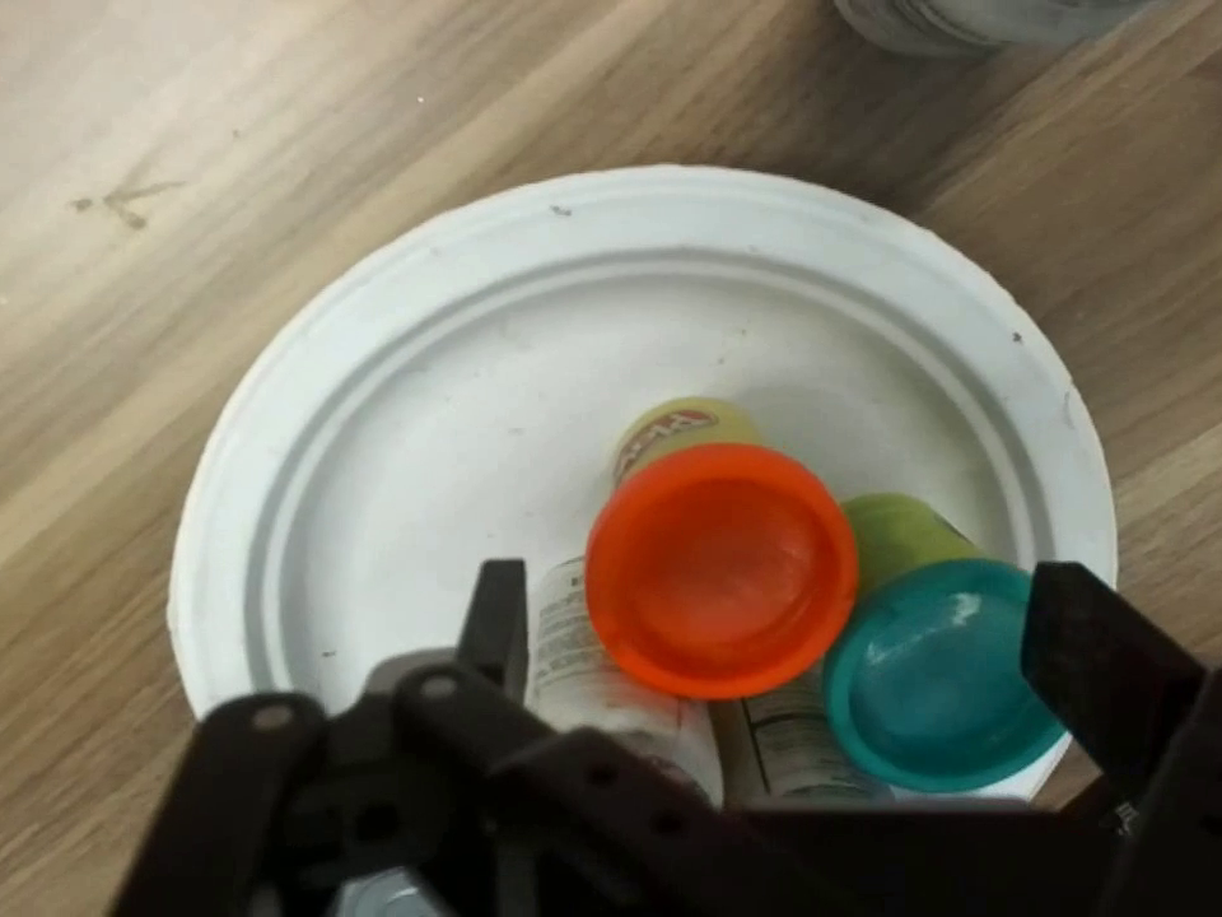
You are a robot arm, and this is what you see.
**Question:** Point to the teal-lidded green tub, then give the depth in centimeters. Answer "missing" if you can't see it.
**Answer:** <945, 675>, 18.2 cm

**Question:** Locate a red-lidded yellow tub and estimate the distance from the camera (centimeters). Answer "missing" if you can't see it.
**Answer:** <722, 575>, 17.3 cm

